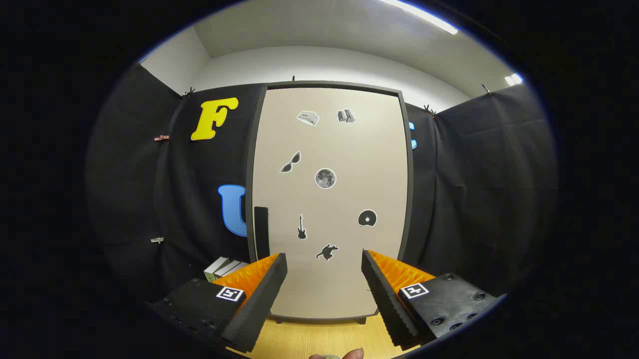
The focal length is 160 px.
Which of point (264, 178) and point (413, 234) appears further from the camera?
point (413, 234)

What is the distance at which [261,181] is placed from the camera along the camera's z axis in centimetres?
34.0

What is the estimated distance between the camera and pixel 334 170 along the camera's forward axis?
0.349 m

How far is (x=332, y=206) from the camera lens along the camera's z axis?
1.133 feet

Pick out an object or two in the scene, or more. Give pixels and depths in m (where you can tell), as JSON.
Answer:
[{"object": "cabinet door", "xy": [329, 199], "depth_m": 0.346}, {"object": "wooden bench", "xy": [319, 339]}]

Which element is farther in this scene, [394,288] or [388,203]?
[388,203]

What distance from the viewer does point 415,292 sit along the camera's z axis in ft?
0.197

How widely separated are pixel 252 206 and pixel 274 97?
1.021 ft

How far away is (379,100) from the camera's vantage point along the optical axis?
0.363m

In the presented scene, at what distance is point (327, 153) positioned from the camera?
0.349 metres

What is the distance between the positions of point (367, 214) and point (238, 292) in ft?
1.044

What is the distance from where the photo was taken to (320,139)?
350 mm

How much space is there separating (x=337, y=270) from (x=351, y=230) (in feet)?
0.401

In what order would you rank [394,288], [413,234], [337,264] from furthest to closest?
[413,234] → [337,264] → [394,288]

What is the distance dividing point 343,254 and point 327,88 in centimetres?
47.1

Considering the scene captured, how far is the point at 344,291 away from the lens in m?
0.336

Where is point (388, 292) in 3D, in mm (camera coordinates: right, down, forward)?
(40, 76, 75)

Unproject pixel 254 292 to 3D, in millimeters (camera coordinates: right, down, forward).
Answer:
(-45, 79, 77)
